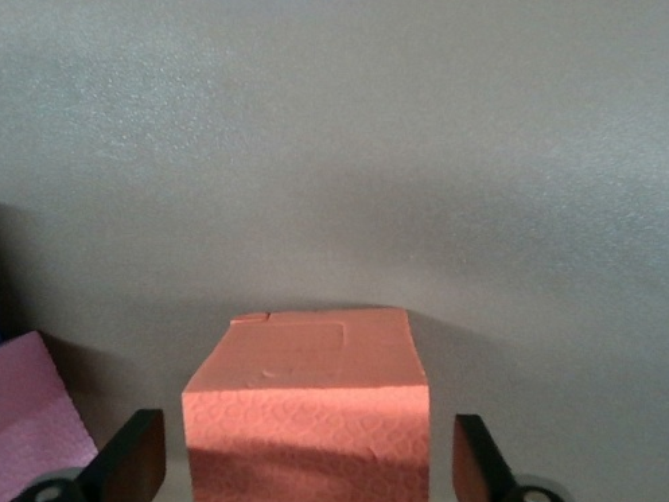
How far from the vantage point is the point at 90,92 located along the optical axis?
0.173m

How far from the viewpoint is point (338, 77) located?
0.557 feet

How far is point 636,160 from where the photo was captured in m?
0.171

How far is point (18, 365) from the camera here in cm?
17.5

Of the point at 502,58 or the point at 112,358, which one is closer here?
the point at 502,58

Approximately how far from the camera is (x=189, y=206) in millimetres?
179

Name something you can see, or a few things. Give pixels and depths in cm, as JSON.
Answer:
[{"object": "orange block", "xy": [308, 435], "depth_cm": 12.6}]

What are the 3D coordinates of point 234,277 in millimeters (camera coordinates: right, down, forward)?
(-35, 9, 183)

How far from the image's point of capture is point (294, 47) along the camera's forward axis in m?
0.169

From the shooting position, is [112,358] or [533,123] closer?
[533,123]

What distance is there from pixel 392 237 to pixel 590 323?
7.7 cm

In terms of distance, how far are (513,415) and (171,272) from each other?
133 mm

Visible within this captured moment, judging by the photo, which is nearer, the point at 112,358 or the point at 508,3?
the point at 508,3

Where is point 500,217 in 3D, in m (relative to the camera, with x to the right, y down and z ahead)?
(0.056, -0.011, 0.176)

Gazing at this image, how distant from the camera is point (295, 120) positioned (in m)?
0.173

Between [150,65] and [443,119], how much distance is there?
9.8 cm

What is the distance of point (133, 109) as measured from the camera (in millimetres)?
174

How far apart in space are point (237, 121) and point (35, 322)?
104 mm
